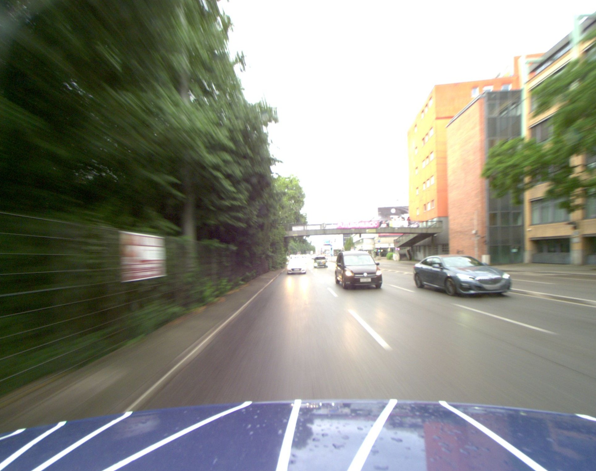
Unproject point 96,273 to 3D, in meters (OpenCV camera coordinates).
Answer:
(-4.03, 0.77, 5.62)

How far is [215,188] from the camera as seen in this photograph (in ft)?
25.3

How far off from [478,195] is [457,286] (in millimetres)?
28225

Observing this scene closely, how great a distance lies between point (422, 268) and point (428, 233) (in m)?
35.1

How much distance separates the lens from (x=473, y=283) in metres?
10.1

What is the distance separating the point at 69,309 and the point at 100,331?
0.95m

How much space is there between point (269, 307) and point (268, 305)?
15.6 inches

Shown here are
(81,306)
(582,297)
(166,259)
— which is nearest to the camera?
(81,306)

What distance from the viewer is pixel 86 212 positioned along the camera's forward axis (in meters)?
5.57

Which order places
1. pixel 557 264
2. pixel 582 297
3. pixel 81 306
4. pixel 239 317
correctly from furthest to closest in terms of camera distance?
1. pixel 557 264
2. pixel 582 297
3. pixel 239 317
4. pixel 81 306

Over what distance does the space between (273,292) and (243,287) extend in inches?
68.0

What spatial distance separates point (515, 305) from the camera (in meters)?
8.15

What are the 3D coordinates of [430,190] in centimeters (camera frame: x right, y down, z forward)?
(2266, -747, 4901)

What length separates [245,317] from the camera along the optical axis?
784 cm

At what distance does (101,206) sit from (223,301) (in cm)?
526

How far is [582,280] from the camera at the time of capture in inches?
582

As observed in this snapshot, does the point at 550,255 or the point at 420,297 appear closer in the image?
the point at 420,297

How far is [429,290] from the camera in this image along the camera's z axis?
39.0ft

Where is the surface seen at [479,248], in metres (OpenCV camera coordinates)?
(21.13, 1.59, 32.68)

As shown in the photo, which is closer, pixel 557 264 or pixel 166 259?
pixel 166 259

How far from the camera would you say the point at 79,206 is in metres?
5.53

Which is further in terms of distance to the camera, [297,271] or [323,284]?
[297,271]

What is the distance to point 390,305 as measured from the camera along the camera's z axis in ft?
28.8
